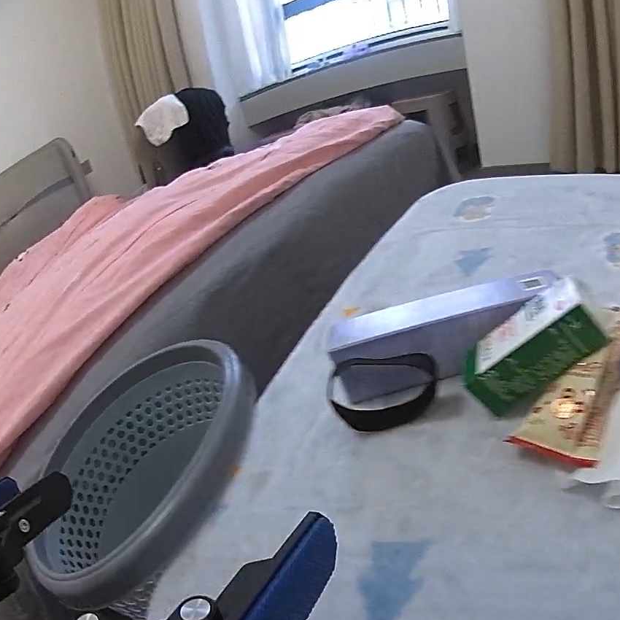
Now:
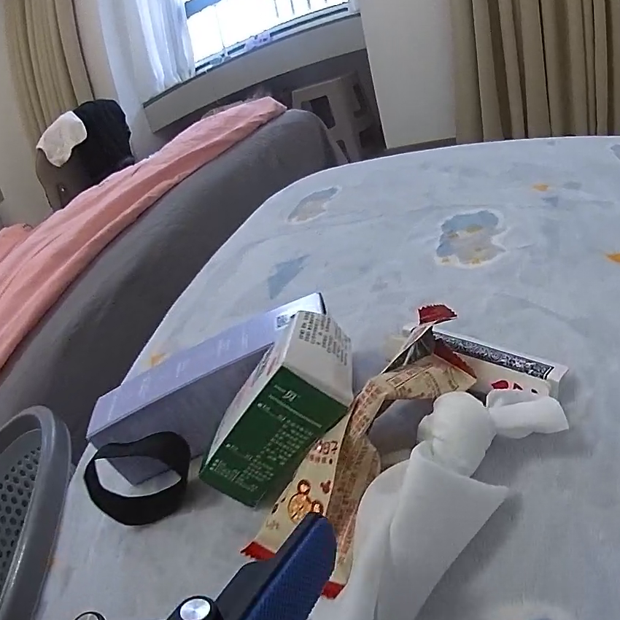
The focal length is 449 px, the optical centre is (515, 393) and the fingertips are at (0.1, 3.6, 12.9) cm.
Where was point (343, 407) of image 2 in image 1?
[605, 340]
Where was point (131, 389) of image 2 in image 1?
[377, 319]
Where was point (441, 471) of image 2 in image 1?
out of view
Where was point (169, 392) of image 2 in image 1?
[424, 323]
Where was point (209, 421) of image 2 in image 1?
[458, 350]
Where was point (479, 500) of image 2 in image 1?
out of view
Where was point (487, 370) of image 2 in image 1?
out of view
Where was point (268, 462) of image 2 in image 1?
[534, 376]
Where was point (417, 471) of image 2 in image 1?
out of view
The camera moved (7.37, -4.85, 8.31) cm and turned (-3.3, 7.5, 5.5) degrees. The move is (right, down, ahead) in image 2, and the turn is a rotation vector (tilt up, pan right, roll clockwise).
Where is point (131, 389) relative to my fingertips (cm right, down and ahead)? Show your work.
Match in image 1: (377, 319)
Lens distortion: too large to triangulate
Depth by eye ≈ 16.8 cm
Right of the camera ≈ -19.8 cm
Down from the camera ≈ -0.2 cm
Offset = (right, down, depth) - fingertips = (-19.8, -0.2, 16.8) - (0.1, 3.6, 12.9) = (-19.9, -3.8, 3.9) cm
Would the fingertips close on that exact spot? no
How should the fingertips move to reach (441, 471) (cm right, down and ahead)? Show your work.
Match in image 1: out of view, so can't triangulate
Depth by eye ≈ 13.9 cm
Right of the camera = (x - centre x) * depth / focal length = (441 - 515) * 13.9 / 449 = -2.3 cm
Down from the camera = (y - centre y) * depth / focal length = (471 - 393) * 13.9 / 449 = 2.4 cm
Offset = (right, down, depth) - fingertips = (-2.3, 2.4, 13.9) - (0.1, 3.6, 12.9) = (-2.4, -1.2, 1.0) cm
Would the fingertips close on that exact spot? maybe
